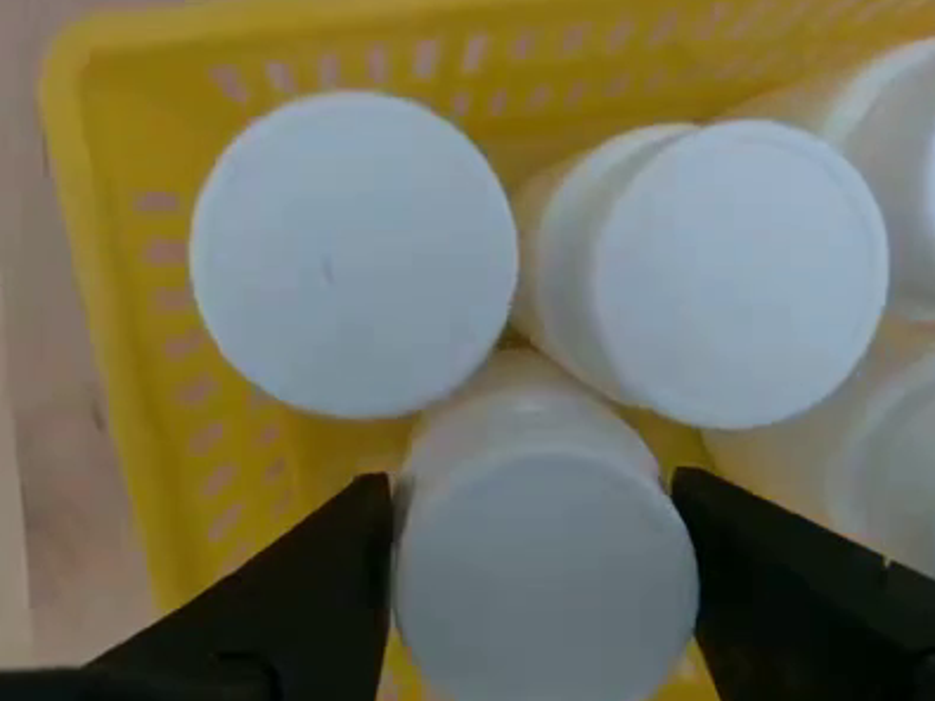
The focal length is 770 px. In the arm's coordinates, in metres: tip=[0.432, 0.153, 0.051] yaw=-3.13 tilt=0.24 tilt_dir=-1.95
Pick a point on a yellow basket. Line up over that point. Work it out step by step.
Yellow basket: at (145, 330)
Where the gripper would land: (527, 494)
Error right in the picture ~ -0.053 m
Error up in the picture ~ 0.025 m
Picture right, in the arm's axes = (cos(yaw), sin(yaw)) = (cos(-3.13), sin(-3.13)) = (-1.000, -0.012)
Picture up, in the arm's axes = (-sin(yaw), cos(yaw)) = (0.012, -1.000)
Move = error right * picture right + error up * picture up = -0.053 * (-1.000, -0.012) + 0.025 * (0.012, -1.000) = (0.053, -0.024) m
Goal = tip + move = (0.432, 0.153) + (0.053, -0.024) = (0.485, 0.129) m
Distance to move = sqrt(0.053**2 + (-0.024)**2) = 0.058 m
Lined up already (within 0.02 m)? 0.058 >= 0.02, so no
